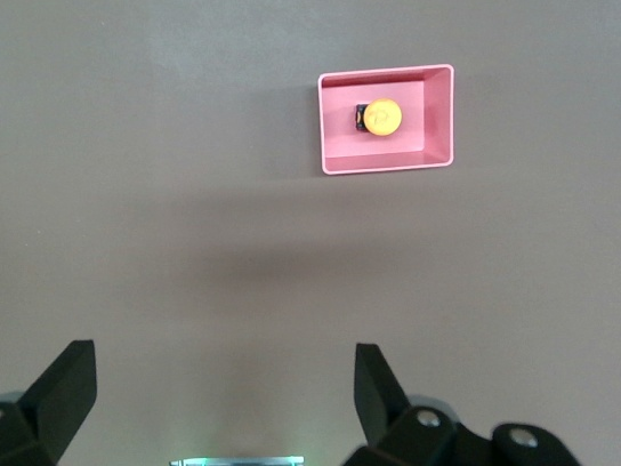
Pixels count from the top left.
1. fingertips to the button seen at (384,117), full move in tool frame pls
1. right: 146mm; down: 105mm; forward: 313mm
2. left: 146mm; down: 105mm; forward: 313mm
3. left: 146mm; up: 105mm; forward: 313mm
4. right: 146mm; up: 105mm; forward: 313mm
4
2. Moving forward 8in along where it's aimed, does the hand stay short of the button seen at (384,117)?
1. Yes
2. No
1
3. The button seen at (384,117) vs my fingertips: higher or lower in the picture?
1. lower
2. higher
2
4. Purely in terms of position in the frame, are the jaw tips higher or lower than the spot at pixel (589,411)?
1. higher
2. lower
1
